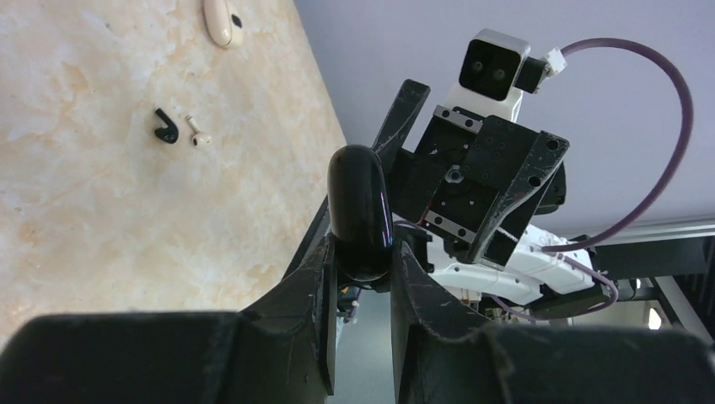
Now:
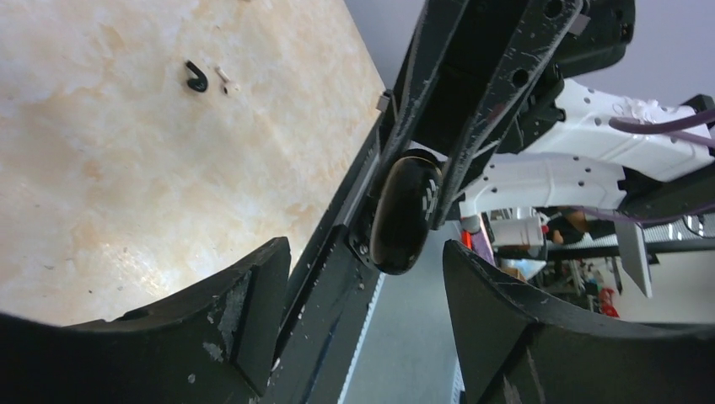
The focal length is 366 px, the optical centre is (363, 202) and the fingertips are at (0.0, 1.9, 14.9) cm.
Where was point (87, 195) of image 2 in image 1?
[19, 264]
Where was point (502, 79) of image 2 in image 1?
[522, 180]
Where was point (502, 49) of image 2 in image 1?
[520, 164]
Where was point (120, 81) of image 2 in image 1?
[79, 127]
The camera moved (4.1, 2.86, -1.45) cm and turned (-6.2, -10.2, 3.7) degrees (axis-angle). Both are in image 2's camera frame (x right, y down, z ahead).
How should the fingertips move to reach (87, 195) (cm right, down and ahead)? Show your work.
Match in image 1: (19, 264)
Lens distortion: small
Without the rotation = (19, 264) rotated by (6.2, 10.2, -3.7) degrees = (131, 235)
Disparity in x = 131 − 87 = 44 px
Pixels from centre = 131 − 363 = -232 px
Depth = (focal length × move right − pixels from centre × move ahead) ÷ disparity = (366 × 4.1 − (-232) × (-1.45)) ÷ 44 = (1500.6 − 336.4) ÷ 44 = 1164.2 ÷ 44 = 26.5 cm
Right of the camera ≈ -20.3 cm
Down from the camera ≈ -0.5 cm
From the fingertips = (right, down, depth) − fingertips = (-20.3, -0.5, 26.5) − (0.0, 1.9, 14.9) = (-20.3, -2.4, 11.6) cm
Between the fingers? no
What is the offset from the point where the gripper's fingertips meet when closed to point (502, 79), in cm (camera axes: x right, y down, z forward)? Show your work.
Match in image 1: (522, 180)
Lens distortion: small
Without the rotation = (522, 180) rotated by (6.2, 10.2, -3.7) degrees = (607, 122)
Disparity in x = 607 − 502 = 105 px
Pixels from centre = 607 − 363 = 244 px
Depth = (focal length × move right − pixels from centre × move ahead) ÷ disparity = (366 × 4.1 − 244 × (-1.45)) ÷ 105 = (1500.6 − (-353.8)) ÷ 105 = 1854.4 ÷ 105 = 17.7 cm
Right of the camera = (x − centre x) × depth ÷ focal length = (502 − 363) × 17.7 ÷ 366 = 6.7 cm
Down from the camera = (y − centre y) × depth ÷ focal length = (79 − 202) × 17.7 ÷ 366 = -5.9 cm
From the fingertips = (right, down, depth) − fingertips = (6.7, -5.9, 17.7) − (0.0, 1.9, 14.9) = (6.7, -7.8, 2.8) cm
Between the fingers? no
